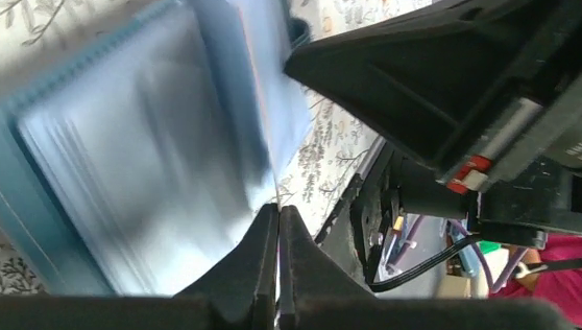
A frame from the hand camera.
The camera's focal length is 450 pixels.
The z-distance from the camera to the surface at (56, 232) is 10.8 centimetres.
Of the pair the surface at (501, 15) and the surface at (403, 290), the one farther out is the surface at (403, 290).
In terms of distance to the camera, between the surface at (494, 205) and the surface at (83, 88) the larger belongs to the surface at (494, 205).
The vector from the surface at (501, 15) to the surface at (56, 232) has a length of 16.0 centimetres.
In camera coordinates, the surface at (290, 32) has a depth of 21.1 centimetres.
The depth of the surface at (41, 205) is 10.3 centimetres.
